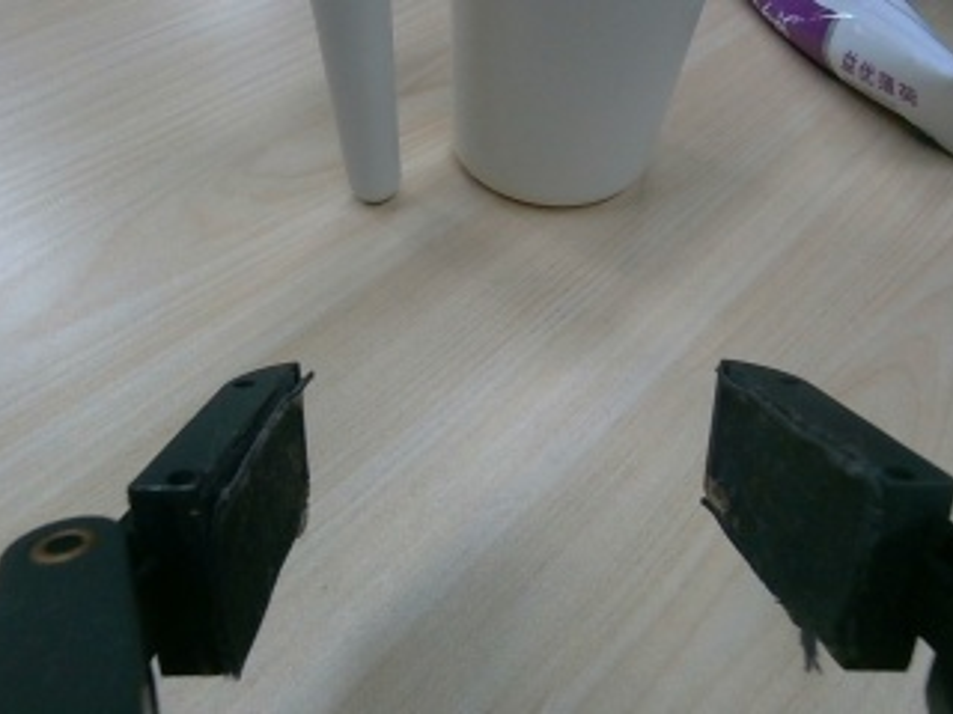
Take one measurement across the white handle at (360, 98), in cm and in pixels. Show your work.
Physical size ≈ 1.7 cm
Edges: (334, 103), (393, 94)
Apparent size = sqrt((393 - 334)^2 + (103 - 94)^2) = 60 px
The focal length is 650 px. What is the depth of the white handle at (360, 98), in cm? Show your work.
Distance from the camera = focal length * physical size / apparent size = 650 * 1.7 / 60 = 18.4 cm
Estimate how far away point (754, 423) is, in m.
0.087
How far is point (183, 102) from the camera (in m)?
0.251
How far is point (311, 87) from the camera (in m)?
0.259
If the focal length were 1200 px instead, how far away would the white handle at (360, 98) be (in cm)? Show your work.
Distance from the camera = focal length * physical size / apparent size = 1200 * 1.7 / 60 = 34.0 cm
